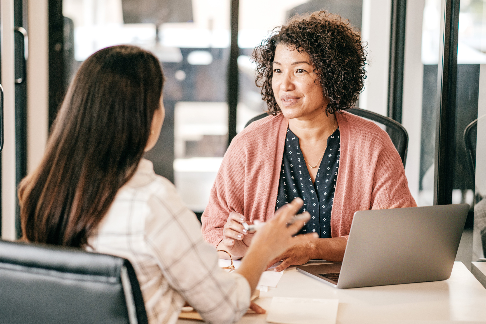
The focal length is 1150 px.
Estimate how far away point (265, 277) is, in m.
2.54
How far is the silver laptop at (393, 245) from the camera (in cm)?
246.0
